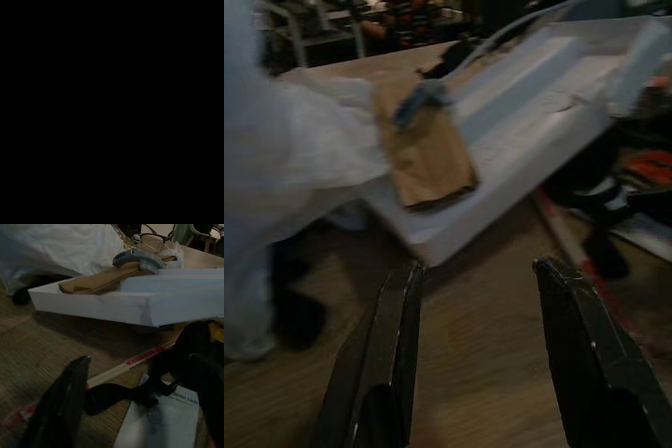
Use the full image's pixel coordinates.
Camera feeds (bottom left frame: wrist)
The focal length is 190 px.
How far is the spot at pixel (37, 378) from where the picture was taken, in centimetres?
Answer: Approximately 15.4 cm.
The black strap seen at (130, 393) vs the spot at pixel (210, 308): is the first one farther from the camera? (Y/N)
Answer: Y
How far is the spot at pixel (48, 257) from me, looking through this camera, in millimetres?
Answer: Approximately 192 mm.
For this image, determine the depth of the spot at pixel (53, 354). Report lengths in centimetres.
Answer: Somewhere near 17.3 cm.
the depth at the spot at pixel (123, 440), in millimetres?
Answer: The camera is 116 mm from the spot at pixel (123, 440).
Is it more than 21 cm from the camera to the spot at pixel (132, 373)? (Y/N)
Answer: N
